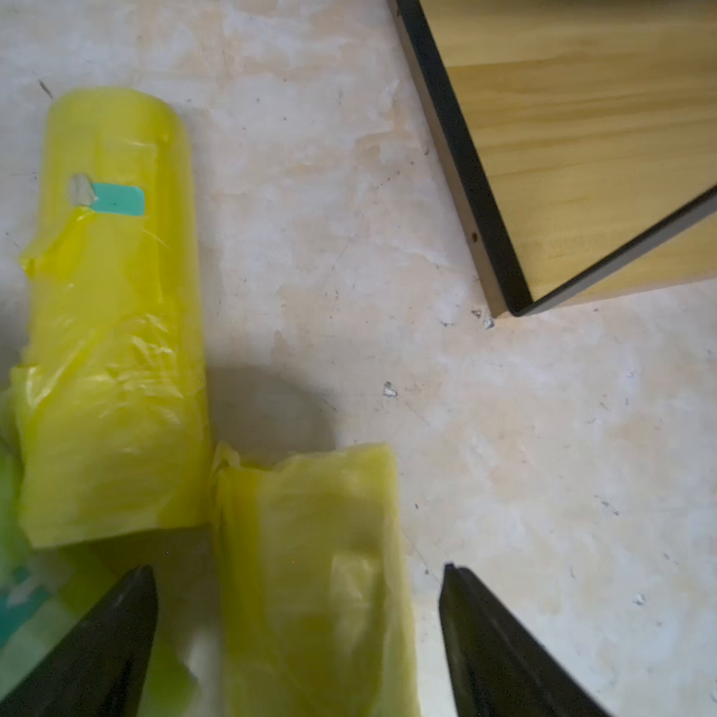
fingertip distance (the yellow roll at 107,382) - 7cm
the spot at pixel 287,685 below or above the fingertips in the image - below
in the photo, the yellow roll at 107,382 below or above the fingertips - above
